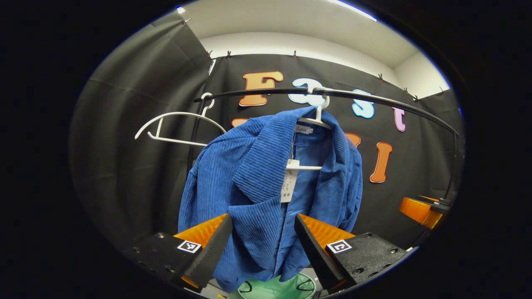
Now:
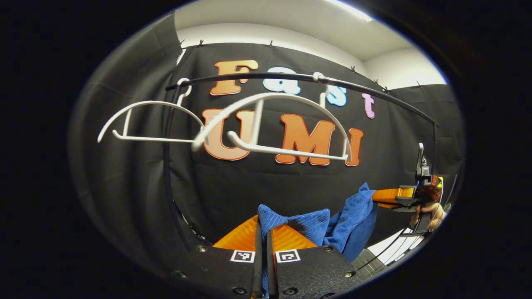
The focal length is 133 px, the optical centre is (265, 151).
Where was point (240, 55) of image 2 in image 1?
[266, 66]
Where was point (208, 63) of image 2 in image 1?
[237, 74]
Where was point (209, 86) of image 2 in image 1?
[237, 98]
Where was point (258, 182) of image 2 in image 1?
hidden
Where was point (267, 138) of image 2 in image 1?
hidden
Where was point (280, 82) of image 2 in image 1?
[304, 94]
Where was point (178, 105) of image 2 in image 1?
[203, 116]
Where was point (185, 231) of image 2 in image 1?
hidden
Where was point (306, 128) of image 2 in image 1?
hidden
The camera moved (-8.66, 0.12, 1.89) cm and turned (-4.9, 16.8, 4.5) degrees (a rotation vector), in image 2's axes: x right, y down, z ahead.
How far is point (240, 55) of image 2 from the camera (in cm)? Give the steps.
Match in image 1: (266, 66)
Lens distortion: too large to triangulate
Depth: about 62.4 cm
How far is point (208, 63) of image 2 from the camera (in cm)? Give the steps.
Match in image 1: (237, 74)
Lens distortion: too large to triangulate
Depth: about 59.5 cm
